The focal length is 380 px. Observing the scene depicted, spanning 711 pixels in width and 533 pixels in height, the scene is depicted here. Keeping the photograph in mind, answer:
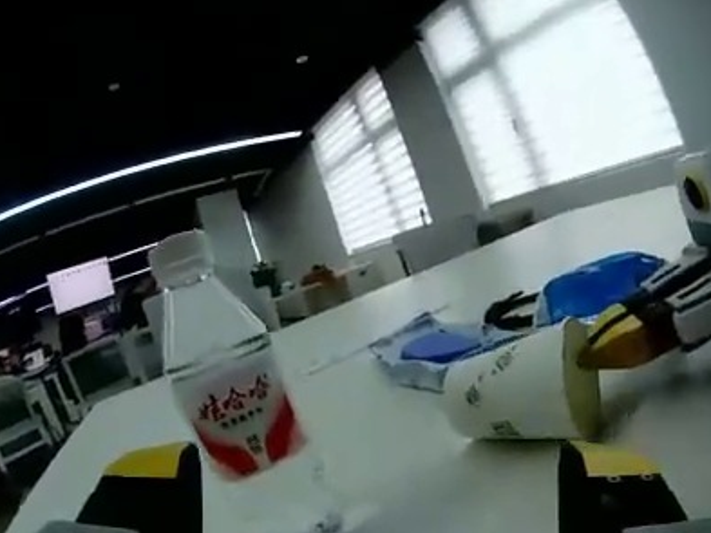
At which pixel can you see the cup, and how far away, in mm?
(514, 383), 189 mm

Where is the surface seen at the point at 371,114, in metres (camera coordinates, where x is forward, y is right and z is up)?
(3.684, 0.144, 1.541)

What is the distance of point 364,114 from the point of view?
148.94 inches

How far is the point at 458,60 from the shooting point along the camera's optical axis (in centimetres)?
263.2

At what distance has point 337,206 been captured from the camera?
469.8cm

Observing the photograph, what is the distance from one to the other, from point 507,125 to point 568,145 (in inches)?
20.37

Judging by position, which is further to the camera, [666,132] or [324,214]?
[324,214]

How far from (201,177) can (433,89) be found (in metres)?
3.564

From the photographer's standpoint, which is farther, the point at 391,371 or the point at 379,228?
the point at 379,228

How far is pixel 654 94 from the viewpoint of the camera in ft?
4.892

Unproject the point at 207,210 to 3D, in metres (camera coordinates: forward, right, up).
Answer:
(5.465, -2.253, 0.842)

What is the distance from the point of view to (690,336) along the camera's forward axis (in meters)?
0.148

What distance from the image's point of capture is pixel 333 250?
5.009m

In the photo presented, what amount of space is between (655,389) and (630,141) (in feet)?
7.341

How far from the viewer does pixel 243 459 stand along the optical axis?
0.145 m

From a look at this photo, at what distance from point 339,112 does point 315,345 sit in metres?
3.926

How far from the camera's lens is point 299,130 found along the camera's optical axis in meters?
4.560

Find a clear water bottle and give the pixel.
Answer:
[237, 423]

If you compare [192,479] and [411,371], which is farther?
[411,371]
